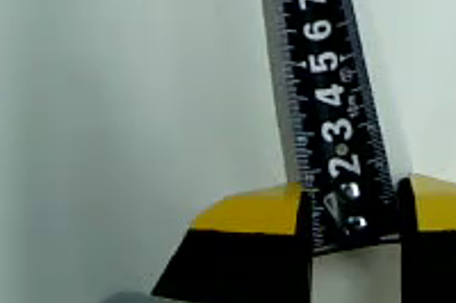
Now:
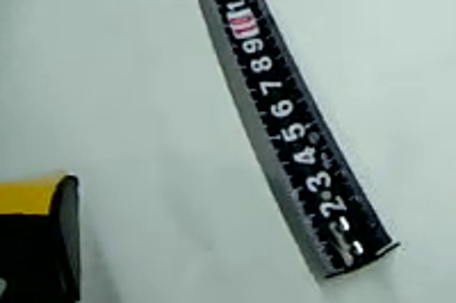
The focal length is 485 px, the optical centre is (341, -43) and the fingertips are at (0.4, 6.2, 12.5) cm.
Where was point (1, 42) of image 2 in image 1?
out of view
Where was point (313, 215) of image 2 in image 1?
[318, 170]
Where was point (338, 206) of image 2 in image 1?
[352, 167]
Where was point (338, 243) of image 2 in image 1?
[337, 213]
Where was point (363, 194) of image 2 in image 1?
[385, 159]
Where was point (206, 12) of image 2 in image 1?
out of view
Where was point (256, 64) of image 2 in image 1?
out of view
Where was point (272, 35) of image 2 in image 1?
out of view
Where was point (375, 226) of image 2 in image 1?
[388, 203]
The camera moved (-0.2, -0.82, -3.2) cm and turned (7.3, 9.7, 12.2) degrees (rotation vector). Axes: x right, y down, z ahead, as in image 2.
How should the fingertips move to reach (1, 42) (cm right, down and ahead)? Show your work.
Match in image 1: out of view, so can't triangulate
Estimated depth: about 19.7 cm
Right of the camera: about -17.1 cm
Down from the camera: about 4.3 cm
Offset = (right, down, depth) - fingertips = (-17.1, 4.3, 19.7) - (0.4, 6.2, 12.5) = (-17.5, -1.9, 7.2) cm
Would the fingertips close on that exact spot? no
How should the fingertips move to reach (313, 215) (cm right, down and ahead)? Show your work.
Match in image 1: (318, 170)
Lens distortion: too large to triangulate
Estimated depth: about 13.9 cm
Right of the camera: about -0.9 cm
Down from the camera: about 8.2 cm
Offset = (right, down, depth) - fingertips = (-0.9, 8.2, 13.9) - (0.4, 6.2, 12.5) = (-1.3, 2.0, 1.4) cm
Would the fingertips close on that exact spot? no
